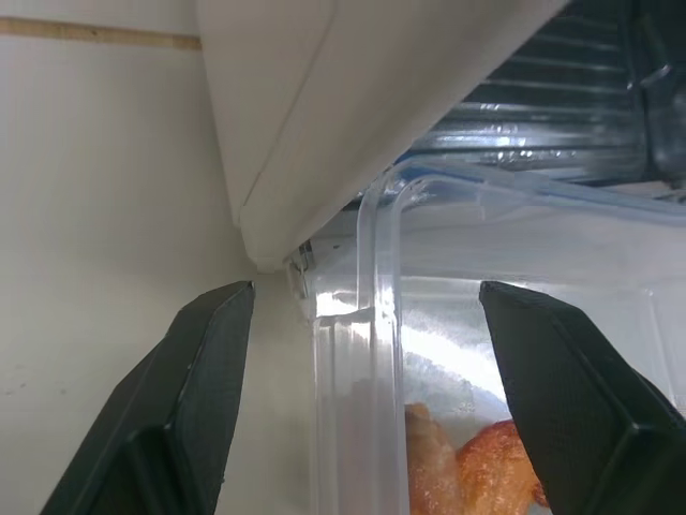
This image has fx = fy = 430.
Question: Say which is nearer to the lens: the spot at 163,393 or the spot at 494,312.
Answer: the spot at 163,393

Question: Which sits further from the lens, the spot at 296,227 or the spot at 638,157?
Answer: the spot at 638,157

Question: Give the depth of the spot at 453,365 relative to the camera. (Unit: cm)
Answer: 17.7 centimeters

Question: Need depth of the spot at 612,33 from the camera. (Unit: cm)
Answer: 21.2 centimeters

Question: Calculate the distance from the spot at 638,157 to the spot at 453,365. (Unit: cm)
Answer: 13.6 centimeters

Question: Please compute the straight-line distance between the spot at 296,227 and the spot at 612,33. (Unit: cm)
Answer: 21.0 centimeters

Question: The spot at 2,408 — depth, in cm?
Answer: 13.2 centimeters

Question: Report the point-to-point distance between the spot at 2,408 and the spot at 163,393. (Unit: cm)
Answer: 11.2 centimeters

